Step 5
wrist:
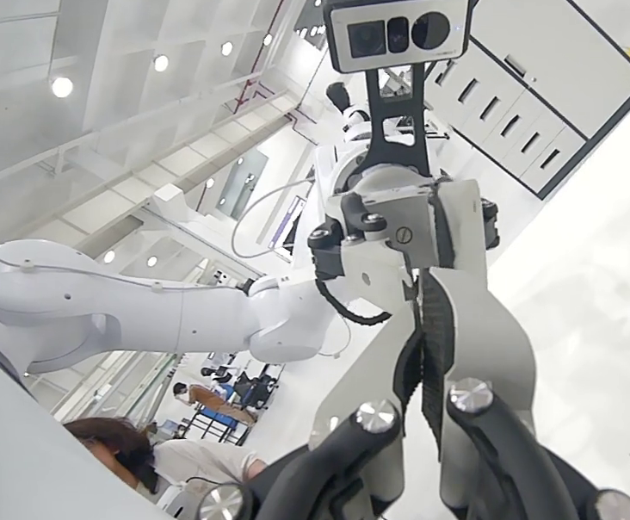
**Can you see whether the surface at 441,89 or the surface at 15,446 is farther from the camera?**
the surface at 441,89

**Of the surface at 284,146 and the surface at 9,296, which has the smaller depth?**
the surface at 9,296

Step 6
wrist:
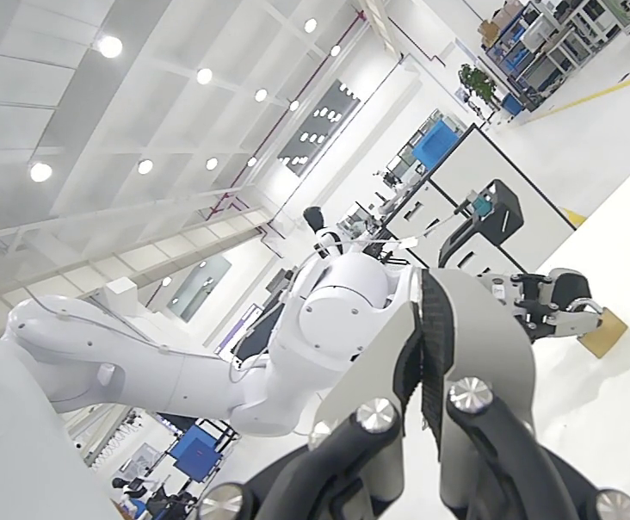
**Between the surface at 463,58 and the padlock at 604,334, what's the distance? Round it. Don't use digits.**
seven hundred twenty-one centimetres

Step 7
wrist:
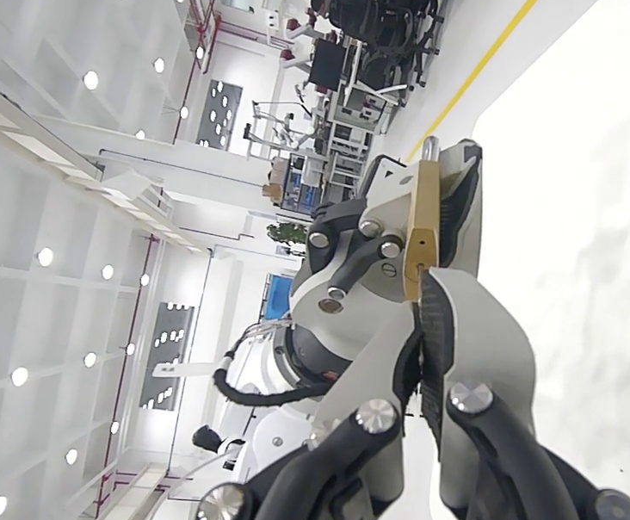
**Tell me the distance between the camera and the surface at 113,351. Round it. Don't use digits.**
six hundred ninety-nine centimetres

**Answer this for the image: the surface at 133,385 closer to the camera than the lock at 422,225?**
no

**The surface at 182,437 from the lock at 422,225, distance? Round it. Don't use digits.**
seven hundred seventy-seven centimetres

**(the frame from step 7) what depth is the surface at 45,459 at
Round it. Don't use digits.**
five hundred seventy-four centimetres

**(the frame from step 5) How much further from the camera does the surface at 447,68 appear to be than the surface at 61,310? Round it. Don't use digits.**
one hundred thirty-seven centimetres

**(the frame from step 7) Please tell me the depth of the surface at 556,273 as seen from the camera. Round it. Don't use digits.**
thirty-nine centimetres

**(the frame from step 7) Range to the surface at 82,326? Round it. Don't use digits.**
six hundred thirty-six centimetres

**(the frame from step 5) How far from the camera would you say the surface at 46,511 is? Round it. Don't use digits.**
thirty-three centimetres

